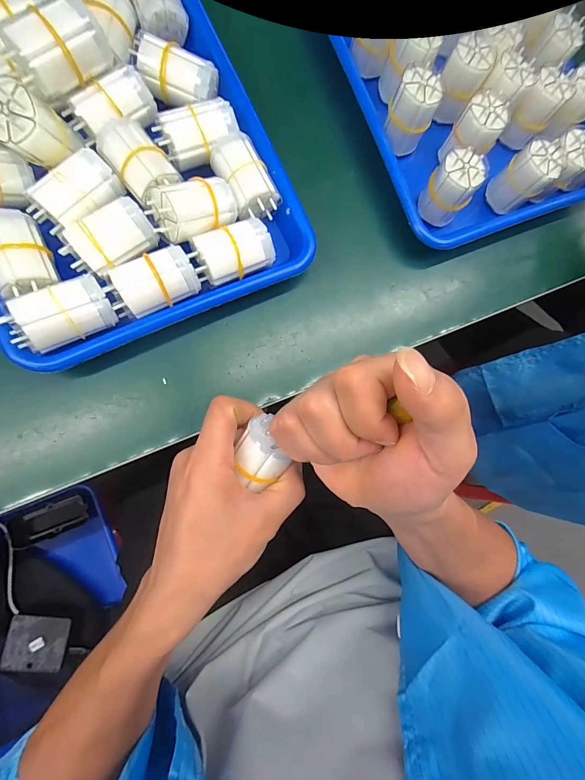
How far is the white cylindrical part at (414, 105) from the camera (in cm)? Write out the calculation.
Edges: (431, 70), (392, 150)
Physical size ≈ 8.0 cm
Size in pixels = √((431 - 392)² + (150 - 70)²) = 89 px
Focal length ≈ 340 px
Depth = focal length × physical size / size in pixels = 340 × 8.0 / 89 = 30.6 cm
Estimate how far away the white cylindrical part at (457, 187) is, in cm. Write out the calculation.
Edges: (476, 153), (425, 221)
Physical size ≈ 7.7 cm
Size in pixels = √((476 - 425)² + (221 - 153)²) = 85 px
Depth = focal length × physical size / size in pixels = 340 × 7.7 / 85 = 30.8 cm
